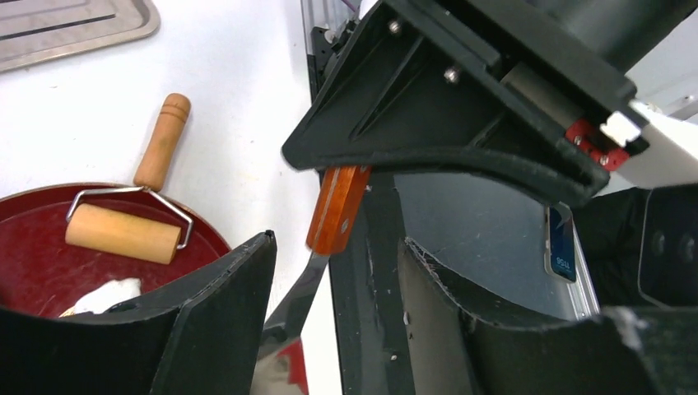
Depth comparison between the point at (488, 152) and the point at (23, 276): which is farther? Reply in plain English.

the point at (23, 276)

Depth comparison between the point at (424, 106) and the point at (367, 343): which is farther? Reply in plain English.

the point at (367, 343)

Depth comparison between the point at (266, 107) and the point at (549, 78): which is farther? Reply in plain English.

the point at (266, 107)

